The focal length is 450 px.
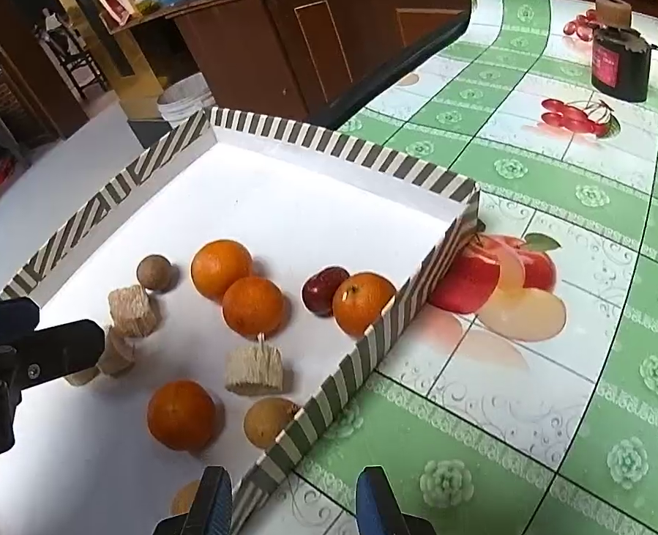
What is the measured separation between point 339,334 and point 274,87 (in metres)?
1.403

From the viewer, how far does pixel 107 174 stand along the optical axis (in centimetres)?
227.2

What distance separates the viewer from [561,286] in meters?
0.216

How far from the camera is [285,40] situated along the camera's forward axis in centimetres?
129.0

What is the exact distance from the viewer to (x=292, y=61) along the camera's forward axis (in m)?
1.348

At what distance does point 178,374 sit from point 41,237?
2.352 metres

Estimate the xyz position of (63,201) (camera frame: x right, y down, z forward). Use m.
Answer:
(-1.494, -0.453, 2.263)

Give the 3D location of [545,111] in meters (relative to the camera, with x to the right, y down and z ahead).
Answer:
(0.180, -0.138, 0.332)

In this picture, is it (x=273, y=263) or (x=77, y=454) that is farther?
(x=273, y=263)

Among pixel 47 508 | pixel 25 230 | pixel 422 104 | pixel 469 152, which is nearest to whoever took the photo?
pixel 47 508

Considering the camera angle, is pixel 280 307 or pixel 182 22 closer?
pixel 280 307

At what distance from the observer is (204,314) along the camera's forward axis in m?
0.246

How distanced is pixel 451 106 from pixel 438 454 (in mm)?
291

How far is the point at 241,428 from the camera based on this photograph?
19.4cm

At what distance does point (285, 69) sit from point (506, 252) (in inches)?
51.62

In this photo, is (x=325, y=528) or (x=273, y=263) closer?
(x=325, y=528)

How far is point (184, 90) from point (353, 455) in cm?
195.5

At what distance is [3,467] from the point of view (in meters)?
0.202

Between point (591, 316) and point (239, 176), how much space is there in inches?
9.72

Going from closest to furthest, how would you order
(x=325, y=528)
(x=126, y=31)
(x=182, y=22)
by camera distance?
(x=325, y=528) < (x=182, y=22) < (x=126, y=31)

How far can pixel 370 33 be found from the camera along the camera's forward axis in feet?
4.180

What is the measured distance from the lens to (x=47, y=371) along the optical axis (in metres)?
0.125

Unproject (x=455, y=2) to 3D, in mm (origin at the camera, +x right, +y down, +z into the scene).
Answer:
(354, -746, 1059)
